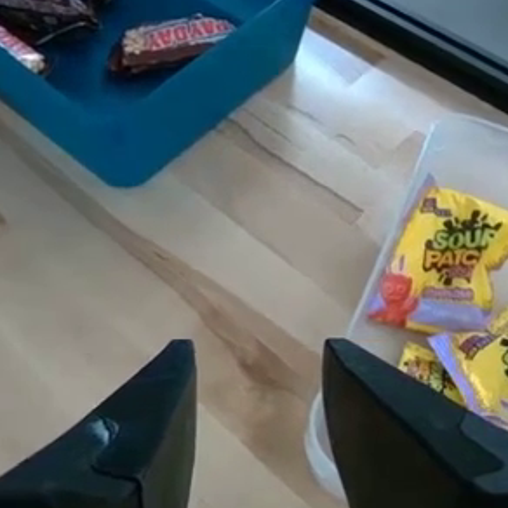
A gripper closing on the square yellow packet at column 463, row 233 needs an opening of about five centimetres.
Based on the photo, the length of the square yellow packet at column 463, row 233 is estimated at seven centimetres.
